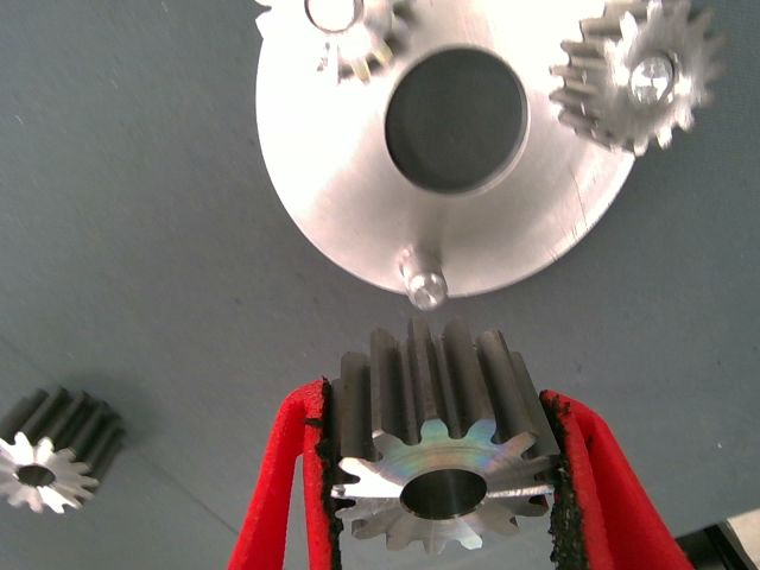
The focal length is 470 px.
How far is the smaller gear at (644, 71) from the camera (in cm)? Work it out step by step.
Real size ~ 4.5 cm
Endpoints: (571, 41), (710, 98)
Size in pixels = sqrt((710 - 571)**2 + (98 - 41)**2) = 150 px
Distance = focal length * real size / size in pixels = 470 * 4.5 / 150 = 14.1 cm
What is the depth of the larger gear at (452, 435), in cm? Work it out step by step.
Real size ~ 3.7 cm
Endpoints: (334, 438), (552, 434)
Size in pixels = sqrt((552 - 334)**2 + (438 - 434)**2) = 218 px
Distance = focal length * real size / size in pixels = 470 * 3.7 / 218 = 8.0 cm
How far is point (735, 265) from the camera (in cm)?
21.3
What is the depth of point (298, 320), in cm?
20.9
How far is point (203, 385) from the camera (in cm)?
22.3
